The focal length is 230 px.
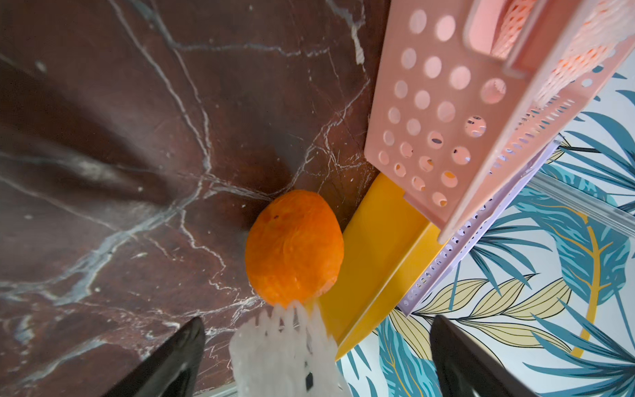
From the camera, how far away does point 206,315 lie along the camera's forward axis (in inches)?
6.92

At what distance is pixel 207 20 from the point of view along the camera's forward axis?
0.079 meters

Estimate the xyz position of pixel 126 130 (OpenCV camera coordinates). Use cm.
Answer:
(-6.9, -2.3, 8.2)

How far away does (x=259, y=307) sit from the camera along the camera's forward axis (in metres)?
0.223

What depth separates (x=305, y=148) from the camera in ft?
0.470

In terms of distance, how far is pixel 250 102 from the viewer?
0.105 meters

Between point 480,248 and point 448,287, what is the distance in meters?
0.149

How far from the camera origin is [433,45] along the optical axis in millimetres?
105

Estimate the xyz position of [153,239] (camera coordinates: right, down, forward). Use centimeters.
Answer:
(-8.1, 1.9, 11.3)

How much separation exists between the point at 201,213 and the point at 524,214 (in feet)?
2.901

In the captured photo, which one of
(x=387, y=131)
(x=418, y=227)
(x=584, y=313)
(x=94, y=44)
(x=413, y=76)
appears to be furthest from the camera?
(x=584, y=313)

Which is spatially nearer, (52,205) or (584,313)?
(52,205)

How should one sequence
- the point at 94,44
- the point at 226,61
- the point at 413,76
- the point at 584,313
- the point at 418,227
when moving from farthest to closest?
the point at 584,313, the point at 418,227, the point at 413,76, the point at 226,61, the point at 94,44

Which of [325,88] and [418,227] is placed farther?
[418,227]

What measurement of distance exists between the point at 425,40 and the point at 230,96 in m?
0.094

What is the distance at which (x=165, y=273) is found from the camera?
0.129 metres

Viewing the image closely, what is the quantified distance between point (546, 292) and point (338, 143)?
781mm

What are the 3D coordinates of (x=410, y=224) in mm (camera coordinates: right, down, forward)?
(73, 19, 180)

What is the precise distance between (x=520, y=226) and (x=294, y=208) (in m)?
0.827

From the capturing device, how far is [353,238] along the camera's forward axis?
0.227 metres

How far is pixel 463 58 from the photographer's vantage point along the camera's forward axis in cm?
9.6

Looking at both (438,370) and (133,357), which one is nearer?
(438,370)

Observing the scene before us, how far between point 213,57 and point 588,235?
0.940 metres
